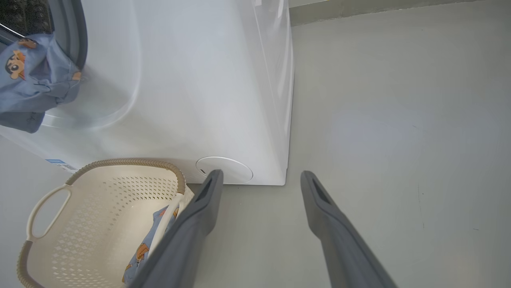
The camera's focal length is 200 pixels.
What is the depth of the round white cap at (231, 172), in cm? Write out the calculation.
True span ≈ 10.5 cm
Edges: (198, 159), (250, 180)
Span in the image = √((250 - 198)² + (180 - 159)²) = 56 px
Depth = focal length · true span / span in the image = 200 · 10.5 / 56 = 37.5 cm
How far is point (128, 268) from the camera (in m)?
0.35
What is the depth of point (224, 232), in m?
0.38
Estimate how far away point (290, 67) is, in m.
0.48
